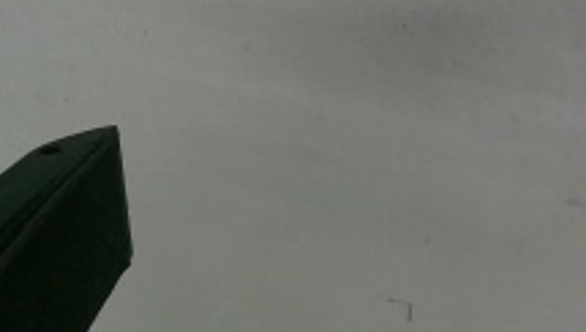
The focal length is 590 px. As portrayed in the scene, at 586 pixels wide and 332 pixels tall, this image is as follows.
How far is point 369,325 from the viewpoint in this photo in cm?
16.9

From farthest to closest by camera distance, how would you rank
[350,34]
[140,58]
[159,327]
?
1. [159,327]
2. [140,58]
3. [350,34]

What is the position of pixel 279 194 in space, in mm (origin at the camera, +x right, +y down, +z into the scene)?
(-3, 8, 167)

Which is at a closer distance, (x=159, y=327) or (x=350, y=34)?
(x=350, y=34)

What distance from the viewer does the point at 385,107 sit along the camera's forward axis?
15.1cm

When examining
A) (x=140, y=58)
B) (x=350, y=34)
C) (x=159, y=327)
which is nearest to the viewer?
(x=350, y=34)

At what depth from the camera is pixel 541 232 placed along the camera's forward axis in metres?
0.147

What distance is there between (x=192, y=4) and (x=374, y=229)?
7.8 centimetres

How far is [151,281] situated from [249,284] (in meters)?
0.032

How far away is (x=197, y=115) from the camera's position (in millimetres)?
168

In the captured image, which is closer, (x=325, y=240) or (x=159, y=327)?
(x=325, y=240)

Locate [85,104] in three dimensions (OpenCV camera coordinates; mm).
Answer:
(-60, -18, 178)

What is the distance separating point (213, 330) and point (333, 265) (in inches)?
1.77

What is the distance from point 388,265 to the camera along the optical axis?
6.39 inches

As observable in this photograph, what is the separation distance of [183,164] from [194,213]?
15mm

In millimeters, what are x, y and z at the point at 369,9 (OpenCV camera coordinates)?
(19, -39, 145)

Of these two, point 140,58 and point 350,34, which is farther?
point 140,58

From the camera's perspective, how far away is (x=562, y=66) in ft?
0.442

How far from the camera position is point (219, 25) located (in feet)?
0.520

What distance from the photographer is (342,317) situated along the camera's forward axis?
0.561 feet

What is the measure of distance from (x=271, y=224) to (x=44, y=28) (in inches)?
3.43

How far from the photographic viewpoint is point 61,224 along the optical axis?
0.080m

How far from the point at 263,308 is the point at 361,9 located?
9.1 cm
